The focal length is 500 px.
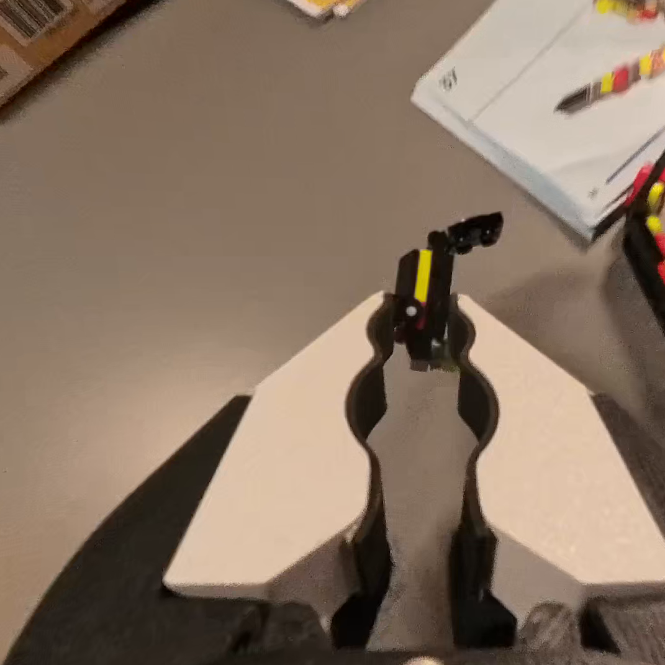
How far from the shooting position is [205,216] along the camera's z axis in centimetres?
23.3

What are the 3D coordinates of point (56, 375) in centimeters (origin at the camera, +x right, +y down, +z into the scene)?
(-10.7, 1.9, 22.9)

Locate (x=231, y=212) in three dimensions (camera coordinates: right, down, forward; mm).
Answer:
(-39, -51, 229)

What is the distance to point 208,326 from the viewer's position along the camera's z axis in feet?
0.695

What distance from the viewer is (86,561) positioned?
7.2cm

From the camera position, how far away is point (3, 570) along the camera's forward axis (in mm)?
204

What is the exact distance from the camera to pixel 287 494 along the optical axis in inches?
3.05

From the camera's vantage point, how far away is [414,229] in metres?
0.194

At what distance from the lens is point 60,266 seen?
25.1cm

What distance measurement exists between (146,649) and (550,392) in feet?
0.240

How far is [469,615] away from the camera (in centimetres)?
14.0

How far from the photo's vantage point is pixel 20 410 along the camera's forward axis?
0.751ft

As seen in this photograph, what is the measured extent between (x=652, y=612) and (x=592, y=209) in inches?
5.72

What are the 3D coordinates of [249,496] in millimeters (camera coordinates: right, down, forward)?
(-11, 25, 78)
